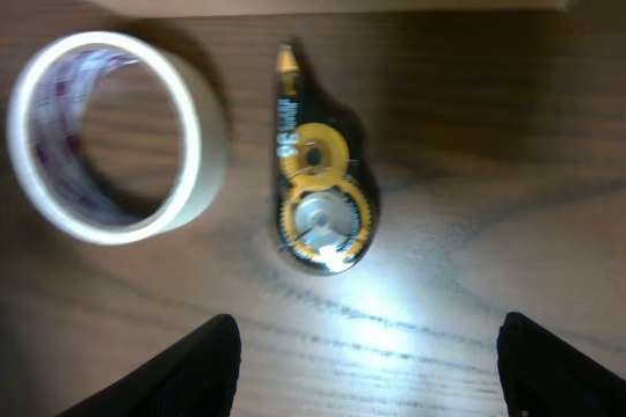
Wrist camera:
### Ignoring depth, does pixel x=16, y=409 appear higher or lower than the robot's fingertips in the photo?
In the photo, pixel x=16, y=409 appears lower than the robot's fingertips.

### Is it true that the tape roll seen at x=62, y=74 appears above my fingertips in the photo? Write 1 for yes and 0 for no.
1.

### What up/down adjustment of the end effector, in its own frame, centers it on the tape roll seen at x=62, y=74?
Go 5.6 centimeters up.

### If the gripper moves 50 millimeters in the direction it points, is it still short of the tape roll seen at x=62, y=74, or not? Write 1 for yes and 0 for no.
1

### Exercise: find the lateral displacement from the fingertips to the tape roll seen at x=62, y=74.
Best guess: 13.4 centimeters left.

